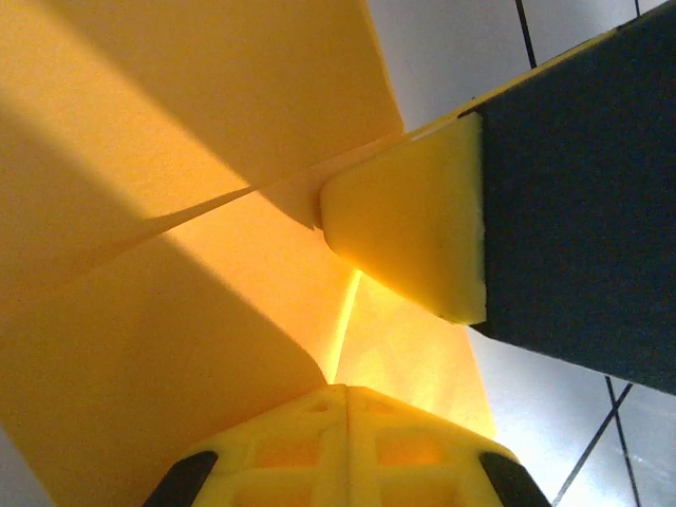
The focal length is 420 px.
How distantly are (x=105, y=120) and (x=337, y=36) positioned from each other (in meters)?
0.055

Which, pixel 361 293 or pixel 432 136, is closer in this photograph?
pixel 432 136

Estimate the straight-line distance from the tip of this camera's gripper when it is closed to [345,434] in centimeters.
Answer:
2.5

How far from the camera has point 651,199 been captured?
49 millimetres

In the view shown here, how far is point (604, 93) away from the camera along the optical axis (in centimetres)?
4.9

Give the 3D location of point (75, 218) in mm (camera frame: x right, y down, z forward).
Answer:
(-42, -6, 66)

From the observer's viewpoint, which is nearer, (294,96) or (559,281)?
(559,281)

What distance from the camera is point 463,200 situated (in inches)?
2.41

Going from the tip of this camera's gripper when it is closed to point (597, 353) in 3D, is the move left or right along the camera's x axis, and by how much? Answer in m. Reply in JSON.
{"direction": "right", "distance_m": 0.034}

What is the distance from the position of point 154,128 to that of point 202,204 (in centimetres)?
1.5

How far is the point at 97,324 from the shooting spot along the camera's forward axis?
68 mm

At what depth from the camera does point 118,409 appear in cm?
7.0

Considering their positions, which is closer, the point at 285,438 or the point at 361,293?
the point at 285,438

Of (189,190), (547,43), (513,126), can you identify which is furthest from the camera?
(547,43)

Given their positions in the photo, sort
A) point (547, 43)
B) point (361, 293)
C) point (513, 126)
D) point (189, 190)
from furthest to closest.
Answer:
point (547, 43) → point (361, 293) → point (189, 190) → point (513, 126)

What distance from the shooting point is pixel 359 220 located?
0.080m

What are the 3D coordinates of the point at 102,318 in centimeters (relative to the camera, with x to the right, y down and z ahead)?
(-3.8, 1.0, 6.8)

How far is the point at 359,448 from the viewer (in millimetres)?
65

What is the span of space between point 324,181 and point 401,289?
3.2 cm

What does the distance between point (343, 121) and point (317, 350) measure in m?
0.052

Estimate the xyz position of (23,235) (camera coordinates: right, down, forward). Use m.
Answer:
(-0.047, -0.003, 0.062)

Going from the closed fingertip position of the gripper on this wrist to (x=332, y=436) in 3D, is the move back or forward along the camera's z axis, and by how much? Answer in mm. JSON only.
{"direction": "back", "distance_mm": 25}

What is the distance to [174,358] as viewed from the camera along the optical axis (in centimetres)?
7.5

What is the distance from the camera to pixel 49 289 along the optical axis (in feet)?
0.211

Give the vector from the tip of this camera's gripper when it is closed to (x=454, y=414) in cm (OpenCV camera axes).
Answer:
(3.2, 1.1, 2.5)

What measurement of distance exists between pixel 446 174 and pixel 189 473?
0.186 ft

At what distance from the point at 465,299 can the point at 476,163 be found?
2.1cm
